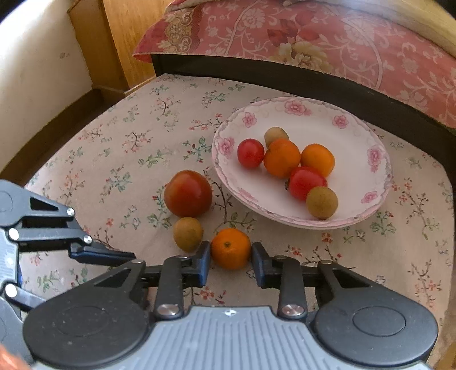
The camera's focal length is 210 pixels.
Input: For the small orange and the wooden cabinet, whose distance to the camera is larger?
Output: the wooden cabinet
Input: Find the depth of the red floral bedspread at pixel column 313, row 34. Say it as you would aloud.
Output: twenty-two centimetres
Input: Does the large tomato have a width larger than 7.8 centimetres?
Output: no
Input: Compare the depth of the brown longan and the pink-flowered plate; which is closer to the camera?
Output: the brown longan
